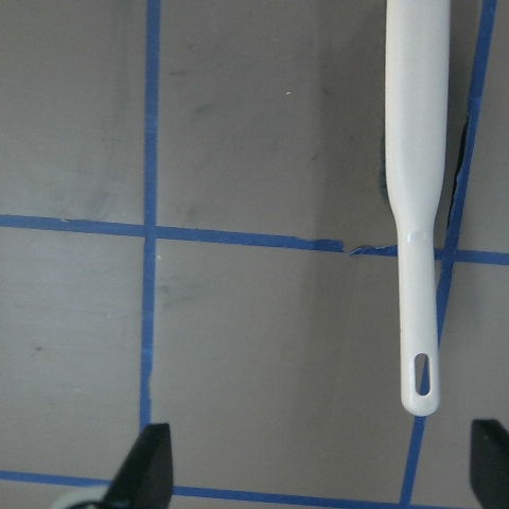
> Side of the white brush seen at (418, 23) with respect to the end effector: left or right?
right
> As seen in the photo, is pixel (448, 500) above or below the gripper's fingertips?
below
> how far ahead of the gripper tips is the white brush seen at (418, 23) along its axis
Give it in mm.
158
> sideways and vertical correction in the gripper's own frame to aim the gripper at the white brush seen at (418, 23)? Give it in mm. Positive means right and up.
(69, 183)
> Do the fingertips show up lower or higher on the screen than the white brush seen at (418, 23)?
lower
